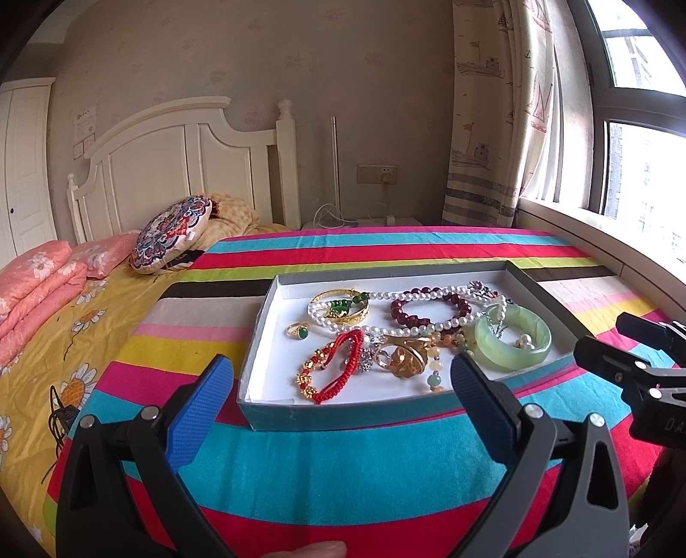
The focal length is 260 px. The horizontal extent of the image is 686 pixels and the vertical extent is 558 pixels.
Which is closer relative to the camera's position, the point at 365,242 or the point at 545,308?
the point at 545,308

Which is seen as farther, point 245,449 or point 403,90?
point 403,90

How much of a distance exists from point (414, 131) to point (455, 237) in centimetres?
78.5

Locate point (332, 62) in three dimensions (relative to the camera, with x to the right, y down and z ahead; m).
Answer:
(-0.041, -0.951, 0.845)

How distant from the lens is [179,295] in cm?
31.7

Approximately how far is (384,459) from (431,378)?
0.221ft

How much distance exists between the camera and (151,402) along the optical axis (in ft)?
0.522

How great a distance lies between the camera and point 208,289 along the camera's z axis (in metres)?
0.328

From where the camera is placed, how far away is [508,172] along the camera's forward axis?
60.9cm

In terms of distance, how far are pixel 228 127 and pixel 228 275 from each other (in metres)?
0.937

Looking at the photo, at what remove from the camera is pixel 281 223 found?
1149 mm

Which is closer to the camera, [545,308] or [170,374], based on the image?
[170,374]

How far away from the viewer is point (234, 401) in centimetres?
17.2

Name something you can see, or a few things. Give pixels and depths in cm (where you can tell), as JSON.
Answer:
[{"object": "shallow grey-blue box", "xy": [343, 415], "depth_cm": 14.1}, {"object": "green-stone ring", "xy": [299, 330]}, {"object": "dark red bead bracelet", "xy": [428, 306]}, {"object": "gold ornament", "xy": [403, 359], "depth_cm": 19.4}, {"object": "curtain", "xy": [492, 128], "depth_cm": 69.2}, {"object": "pale green jade bangle", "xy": [512, 349]}]

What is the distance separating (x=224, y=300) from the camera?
0.992 ft

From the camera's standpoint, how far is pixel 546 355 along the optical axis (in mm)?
169

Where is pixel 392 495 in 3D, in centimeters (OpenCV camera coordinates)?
(2.8, 11.7, 11.0)

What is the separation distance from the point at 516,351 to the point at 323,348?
0.520 feet
